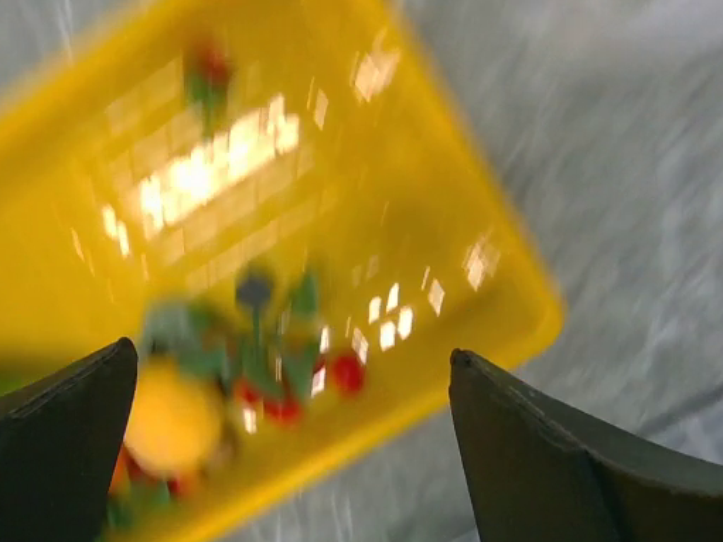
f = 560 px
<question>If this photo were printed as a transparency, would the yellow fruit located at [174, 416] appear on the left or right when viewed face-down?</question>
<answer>right</answer>
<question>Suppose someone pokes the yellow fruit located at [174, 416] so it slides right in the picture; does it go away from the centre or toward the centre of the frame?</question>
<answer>toward the centre</answer>
